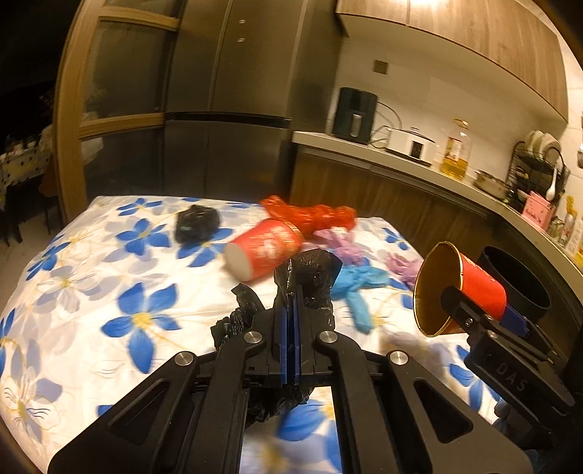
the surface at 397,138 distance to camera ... 38.0 inches
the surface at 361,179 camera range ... 34.6 inches
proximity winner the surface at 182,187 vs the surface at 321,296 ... the surface at 321,296
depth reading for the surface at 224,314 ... 8.6 inches
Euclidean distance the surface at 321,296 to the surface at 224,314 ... 5.3 inches
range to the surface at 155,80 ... 34.2 inches
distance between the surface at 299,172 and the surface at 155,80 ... 39.9 inches
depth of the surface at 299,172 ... 38.0 inches
